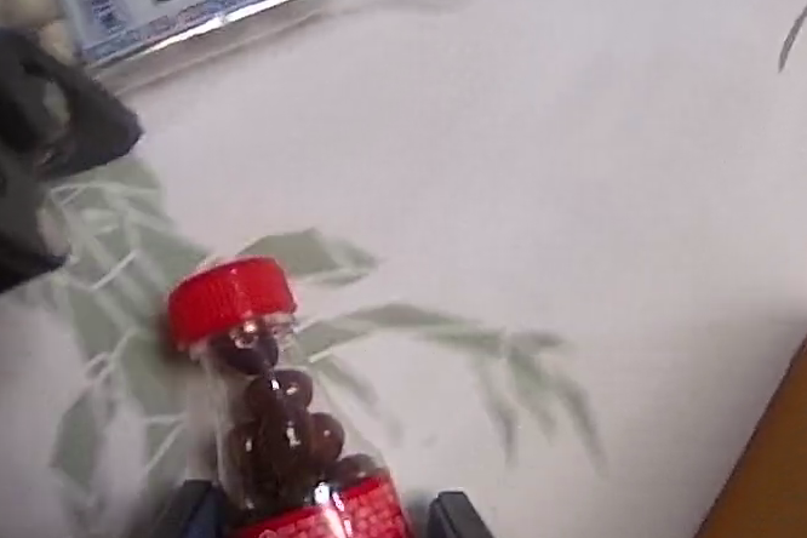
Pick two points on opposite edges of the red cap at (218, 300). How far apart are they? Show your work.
Real size ≈ 2.0 cm
Endpoints: (169, 317), (286, 278)
Size in pixels = √((286 − 169)² + (317 − 278)²) = 123 px
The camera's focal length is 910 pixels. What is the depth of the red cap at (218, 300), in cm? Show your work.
Depth = focal length × real size / size in pixels = 910 × 2.0 / 123 = 14.8 cm
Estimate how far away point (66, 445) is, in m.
0.165
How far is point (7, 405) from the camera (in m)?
0.165
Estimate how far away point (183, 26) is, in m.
0.166
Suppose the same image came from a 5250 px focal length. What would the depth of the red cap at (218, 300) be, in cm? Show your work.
Depth = focal length × real size / size in pixels = 5250 × 2.0 / 123 = 85.4 cm
